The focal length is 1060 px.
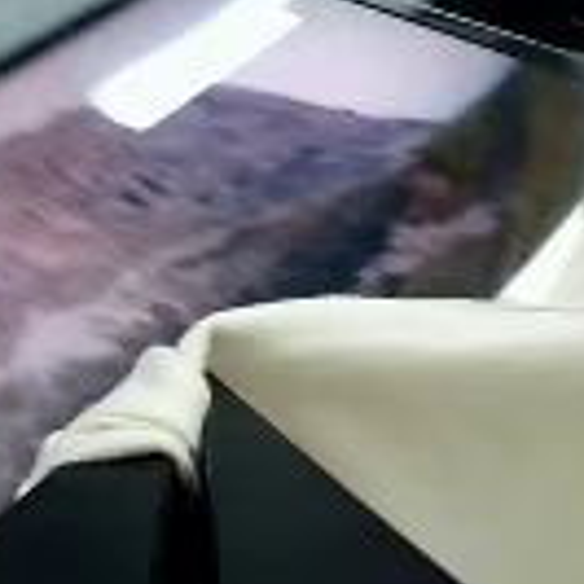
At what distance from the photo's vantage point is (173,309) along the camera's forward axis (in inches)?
36.61

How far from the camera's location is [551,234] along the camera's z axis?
1.034 meters

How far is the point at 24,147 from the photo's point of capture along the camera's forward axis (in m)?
1.099

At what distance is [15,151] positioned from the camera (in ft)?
3.585

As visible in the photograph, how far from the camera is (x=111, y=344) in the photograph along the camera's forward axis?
89.8 centimetres

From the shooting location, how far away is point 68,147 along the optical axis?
1098 mm
